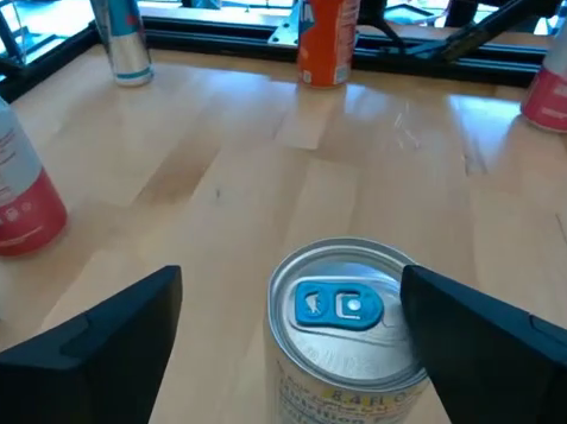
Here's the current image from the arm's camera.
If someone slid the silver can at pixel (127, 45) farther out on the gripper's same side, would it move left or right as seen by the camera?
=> left
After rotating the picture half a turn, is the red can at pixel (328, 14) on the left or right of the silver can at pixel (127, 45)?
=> left
